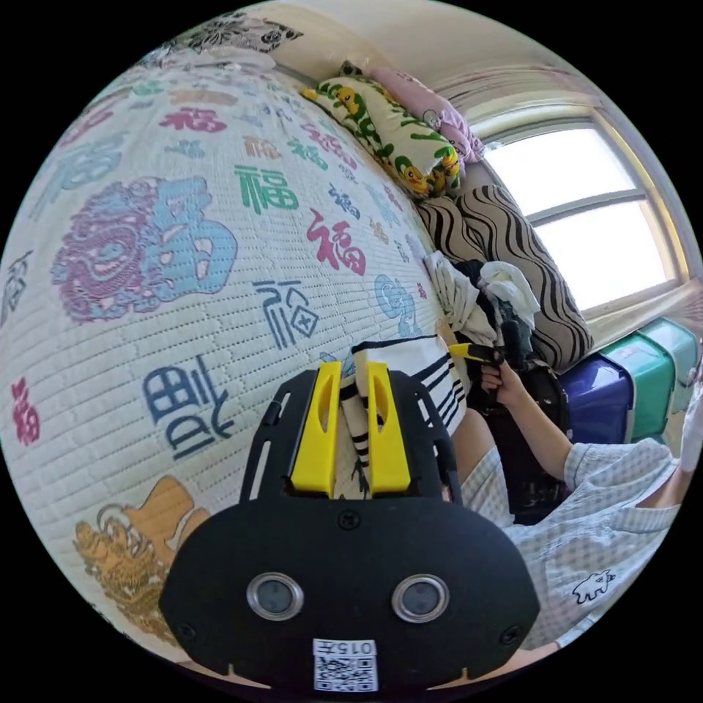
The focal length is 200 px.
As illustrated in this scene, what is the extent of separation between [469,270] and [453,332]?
1.020 feet

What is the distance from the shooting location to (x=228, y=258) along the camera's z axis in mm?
192

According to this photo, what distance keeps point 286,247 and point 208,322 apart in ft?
0.521

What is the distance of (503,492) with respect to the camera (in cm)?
41.6

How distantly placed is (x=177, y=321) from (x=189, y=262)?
66mm

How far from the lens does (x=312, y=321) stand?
264mm

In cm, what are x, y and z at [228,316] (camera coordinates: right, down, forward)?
(-13.0, -4.3, 18.5)

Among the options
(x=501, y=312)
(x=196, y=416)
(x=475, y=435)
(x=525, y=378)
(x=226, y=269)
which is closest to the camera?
(x=196, y=416)

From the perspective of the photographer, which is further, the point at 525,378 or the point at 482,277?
the point at 525,378

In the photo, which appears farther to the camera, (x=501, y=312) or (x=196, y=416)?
(x=501, y=312)

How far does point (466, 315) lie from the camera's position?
73.1 cm

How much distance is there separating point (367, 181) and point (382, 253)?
1.248 ft

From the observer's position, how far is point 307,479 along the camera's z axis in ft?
0.205

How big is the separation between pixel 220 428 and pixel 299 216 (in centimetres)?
33.0

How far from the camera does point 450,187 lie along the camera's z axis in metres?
1.015

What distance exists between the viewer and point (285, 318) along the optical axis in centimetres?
23.5

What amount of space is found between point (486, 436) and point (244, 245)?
75.6cm

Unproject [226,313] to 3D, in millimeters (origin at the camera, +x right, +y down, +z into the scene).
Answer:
(-132, -46, 184)

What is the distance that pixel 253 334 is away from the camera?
0.202 m

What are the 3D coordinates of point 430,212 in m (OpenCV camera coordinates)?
(0.468, -0.895, 1.023)

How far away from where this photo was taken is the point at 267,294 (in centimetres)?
22.2

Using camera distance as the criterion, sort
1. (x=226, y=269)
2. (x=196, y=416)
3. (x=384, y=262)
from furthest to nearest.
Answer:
(x=384, y=262)
(x=226, y=269)
(x=196, y=416)

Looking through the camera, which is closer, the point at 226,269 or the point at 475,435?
the point at 226,269
